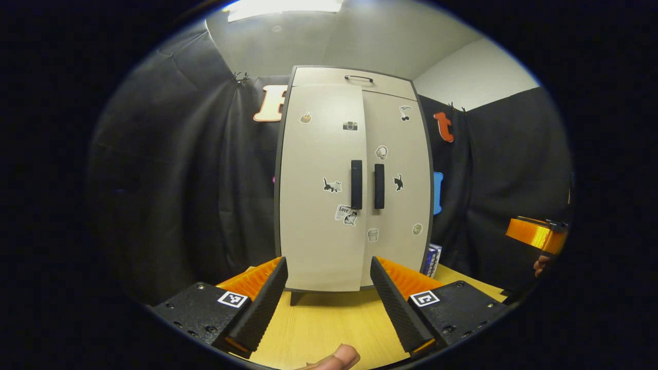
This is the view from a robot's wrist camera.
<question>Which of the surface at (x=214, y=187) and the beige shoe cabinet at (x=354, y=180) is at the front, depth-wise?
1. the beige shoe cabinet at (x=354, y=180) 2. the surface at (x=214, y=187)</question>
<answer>1</answer>
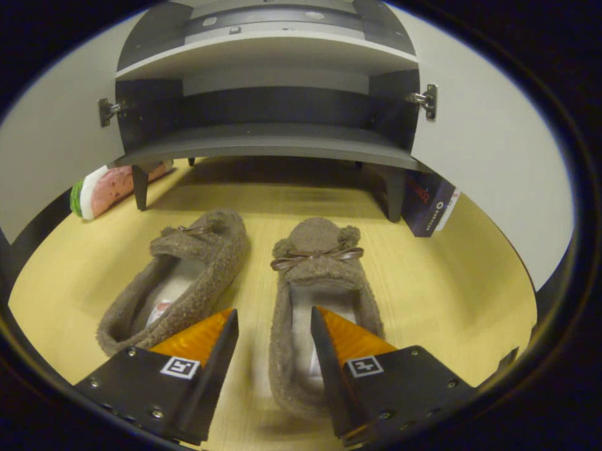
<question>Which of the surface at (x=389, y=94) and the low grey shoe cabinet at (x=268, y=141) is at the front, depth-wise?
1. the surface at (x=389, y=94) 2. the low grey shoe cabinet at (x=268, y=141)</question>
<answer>2</answer>
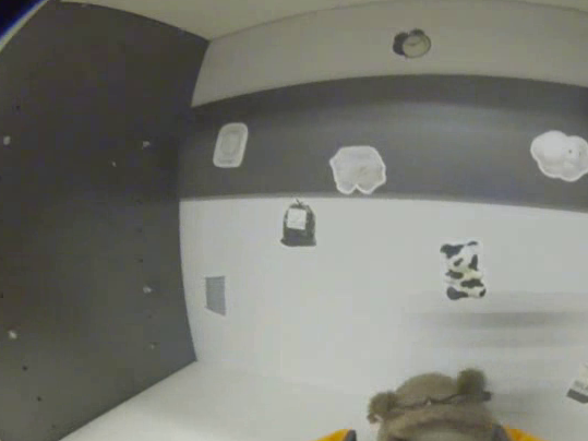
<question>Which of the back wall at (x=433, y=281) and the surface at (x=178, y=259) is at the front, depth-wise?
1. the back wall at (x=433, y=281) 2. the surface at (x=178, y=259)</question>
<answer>1</answer>
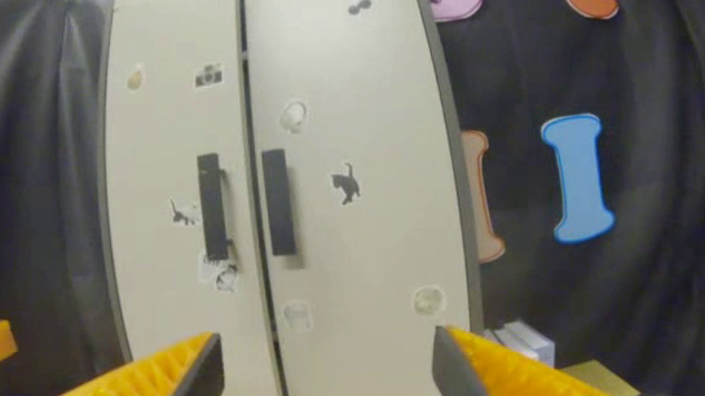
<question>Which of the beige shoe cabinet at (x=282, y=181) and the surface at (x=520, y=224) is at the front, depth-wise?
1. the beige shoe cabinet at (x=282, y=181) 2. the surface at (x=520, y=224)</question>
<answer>1</answer>
